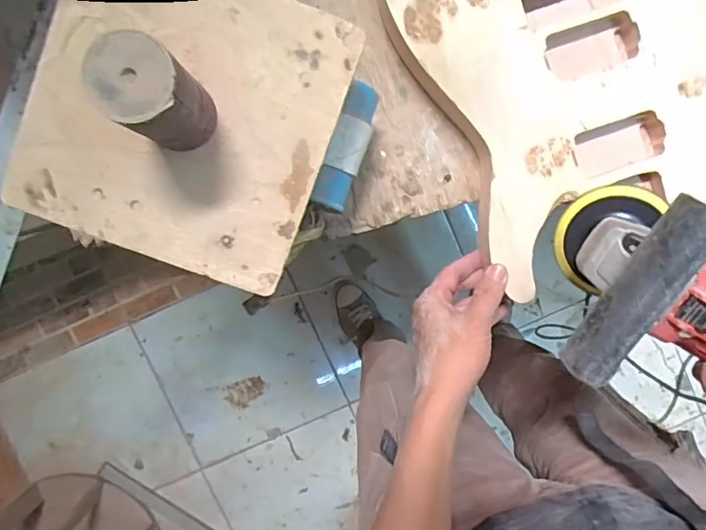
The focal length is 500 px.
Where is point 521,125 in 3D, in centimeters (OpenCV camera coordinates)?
(14.6, -12.1, 43.5)

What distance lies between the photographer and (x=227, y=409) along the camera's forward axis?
1227mm

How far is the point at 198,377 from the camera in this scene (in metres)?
1.217

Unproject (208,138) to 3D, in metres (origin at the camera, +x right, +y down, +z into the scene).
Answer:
(-0.098, -0.086, 0.339)

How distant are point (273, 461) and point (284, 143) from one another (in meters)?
1.075

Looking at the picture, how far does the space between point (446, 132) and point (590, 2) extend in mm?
160

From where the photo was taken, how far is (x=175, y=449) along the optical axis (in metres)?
1.245

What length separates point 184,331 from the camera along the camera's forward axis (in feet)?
3.982

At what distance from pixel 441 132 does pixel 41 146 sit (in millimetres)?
330

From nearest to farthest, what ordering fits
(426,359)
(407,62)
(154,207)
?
(154,207) < (426,359) < (407,62)

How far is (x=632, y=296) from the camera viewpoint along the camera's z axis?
289mm

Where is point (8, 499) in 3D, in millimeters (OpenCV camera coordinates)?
(-798, 544, 1159)

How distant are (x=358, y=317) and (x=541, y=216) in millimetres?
761

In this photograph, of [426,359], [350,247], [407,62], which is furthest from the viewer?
[350,247]

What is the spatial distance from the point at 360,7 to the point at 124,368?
1.067m

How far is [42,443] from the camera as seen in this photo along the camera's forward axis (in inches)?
47.10

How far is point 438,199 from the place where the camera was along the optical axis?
48.2 cm

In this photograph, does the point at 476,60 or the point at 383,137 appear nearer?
the point at 476,60

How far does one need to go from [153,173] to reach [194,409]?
1.000m

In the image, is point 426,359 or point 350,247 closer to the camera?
point 426,359

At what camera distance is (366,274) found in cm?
120.8

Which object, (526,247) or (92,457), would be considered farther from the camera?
(92,457)

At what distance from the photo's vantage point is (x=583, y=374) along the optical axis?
0.307 m
